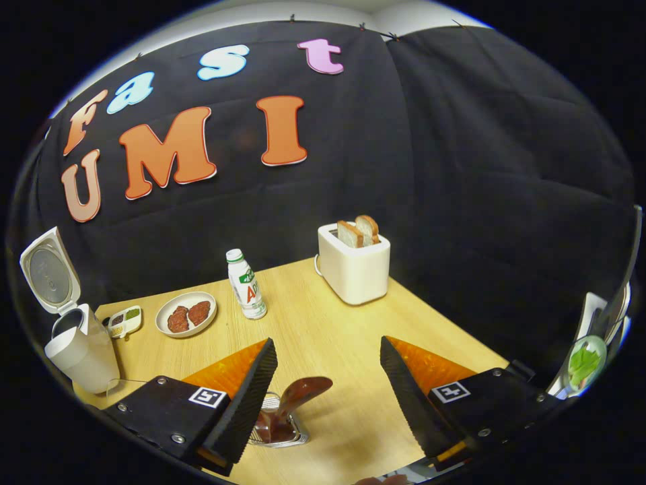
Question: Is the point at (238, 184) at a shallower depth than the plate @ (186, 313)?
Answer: nope

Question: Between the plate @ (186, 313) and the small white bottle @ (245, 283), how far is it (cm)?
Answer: 26.7

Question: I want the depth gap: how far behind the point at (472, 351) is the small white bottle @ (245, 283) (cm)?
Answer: 14.6

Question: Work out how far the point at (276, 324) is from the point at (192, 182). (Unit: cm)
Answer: 55.3

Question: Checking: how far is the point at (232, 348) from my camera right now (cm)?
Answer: 37.6

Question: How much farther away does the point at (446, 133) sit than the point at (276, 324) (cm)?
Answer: 14.1

